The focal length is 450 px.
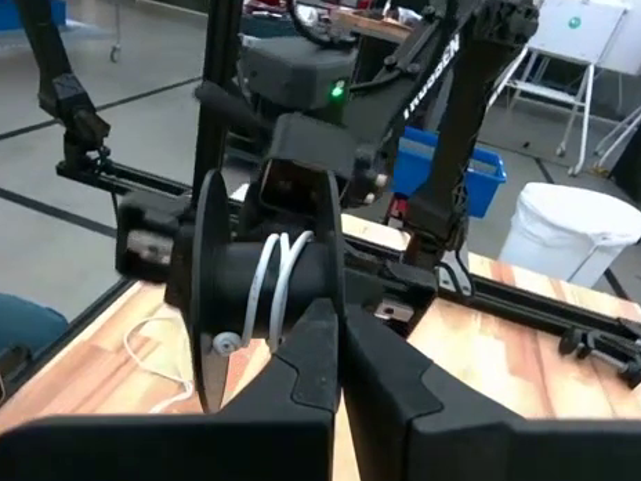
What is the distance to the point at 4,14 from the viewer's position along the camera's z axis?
323.9 cm

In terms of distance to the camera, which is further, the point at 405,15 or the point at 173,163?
the point at 173,163

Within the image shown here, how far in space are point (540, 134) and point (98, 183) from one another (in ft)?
16.19

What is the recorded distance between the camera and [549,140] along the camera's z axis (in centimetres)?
469.7

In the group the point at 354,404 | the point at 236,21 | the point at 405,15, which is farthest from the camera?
the point at 405,15

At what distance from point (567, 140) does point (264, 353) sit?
488.3cm

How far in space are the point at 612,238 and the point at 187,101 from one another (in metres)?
3.08

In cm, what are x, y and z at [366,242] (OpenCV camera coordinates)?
(7.6, 0.4, 75.2)

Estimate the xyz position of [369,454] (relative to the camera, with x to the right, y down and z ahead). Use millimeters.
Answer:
(8, 37, 78)

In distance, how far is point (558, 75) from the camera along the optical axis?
4562 mm

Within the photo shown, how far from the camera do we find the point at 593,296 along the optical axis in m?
0.79

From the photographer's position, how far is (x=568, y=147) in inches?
177.75

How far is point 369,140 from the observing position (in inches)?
14.27

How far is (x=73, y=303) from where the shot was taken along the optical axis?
4.998 ft

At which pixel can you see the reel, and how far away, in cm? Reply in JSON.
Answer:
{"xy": [223, 289], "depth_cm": 11.7}

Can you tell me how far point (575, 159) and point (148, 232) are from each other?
15.783 feet

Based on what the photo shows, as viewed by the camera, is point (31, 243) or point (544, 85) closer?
point (31, 243)

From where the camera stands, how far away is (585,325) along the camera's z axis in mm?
697
